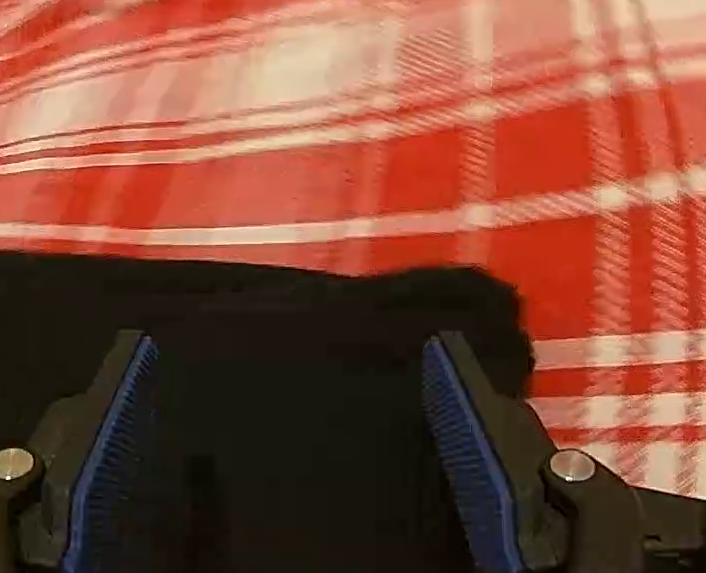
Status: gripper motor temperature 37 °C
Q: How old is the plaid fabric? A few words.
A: Can't tell from the photo.
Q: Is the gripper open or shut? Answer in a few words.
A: It's open.
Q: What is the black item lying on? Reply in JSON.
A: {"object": "black item", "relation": "on", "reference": "red and white plaid cloth"}
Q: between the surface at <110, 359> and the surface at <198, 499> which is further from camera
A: The surface at <198, 499> is further away.
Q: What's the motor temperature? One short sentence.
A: The gripper motor temperature is 37 °C.
